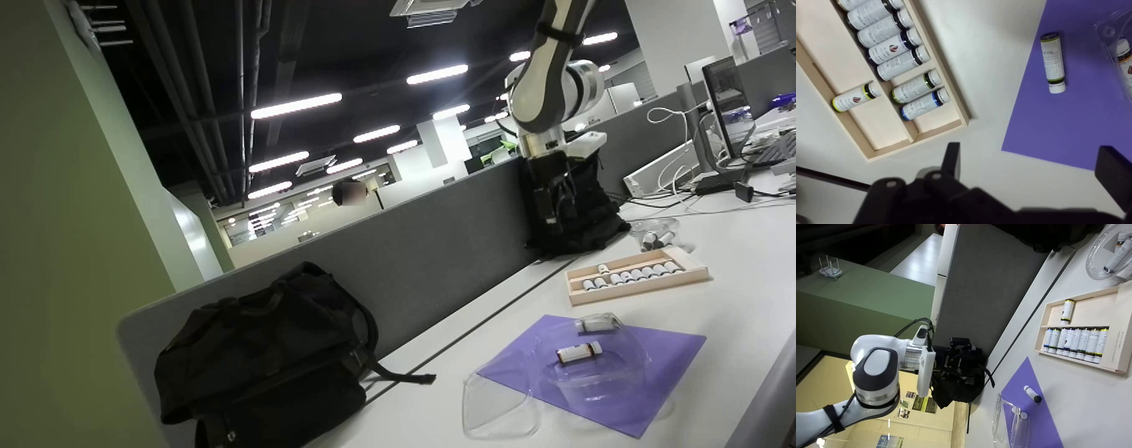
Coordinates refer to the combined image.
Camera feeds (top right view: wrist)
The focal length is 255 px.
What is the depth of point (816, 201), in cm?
50.0
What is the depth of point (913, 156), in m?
0.440
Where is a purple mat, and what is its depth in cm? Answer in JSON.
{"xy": [1081, 130], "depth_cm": 39.8}
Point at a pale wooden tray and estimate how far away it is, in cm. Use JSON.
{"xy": [806, 36], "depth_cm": 35.7}
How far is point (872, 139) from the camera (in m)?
0.426
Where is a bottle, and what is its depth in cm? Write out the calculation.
Position in the image: (1053, 64)
Opposite edges: (1049, 32), (1057, 94)
Apparent size = sqrt((1057 - 1049)^2 + (94 - 32)^2) = 63 px
Real size: about 8.1 cm
Depth = focal length * real size / apparent size = 255 * 8.1 / 63 = 32.8 cm
